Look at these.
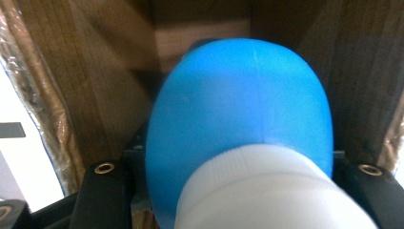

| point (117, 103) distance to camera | 9 cm |
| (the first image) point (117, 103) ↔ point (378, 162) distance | 9 cm |
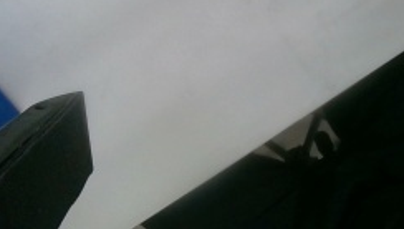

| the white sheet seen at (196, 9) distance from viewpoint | 29 cm |
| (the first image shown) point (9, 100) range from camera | 23 cm |
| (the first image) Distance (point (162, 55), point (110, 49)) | 12 cm |
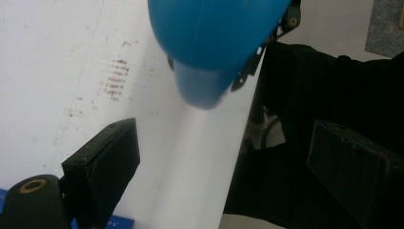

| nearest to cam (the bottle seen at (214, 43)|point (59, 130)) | the bottle seen at (214, 43) |
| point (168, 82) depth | 36 cm |
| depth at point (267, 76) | 52 cm |
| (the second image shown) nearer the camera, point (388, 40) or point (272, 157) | point (388, 40) |
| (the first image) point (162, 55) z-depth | 20 cm |
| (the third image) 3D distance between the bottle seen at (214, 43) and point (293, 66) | 46 cm |
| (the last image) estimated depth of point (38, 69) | 35 cm |
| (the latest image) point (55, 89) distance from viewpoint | 35 cm |
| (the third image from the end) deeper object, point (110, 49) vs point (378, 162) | point (110, 49) |
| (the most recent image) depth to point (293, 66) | 47 cm |
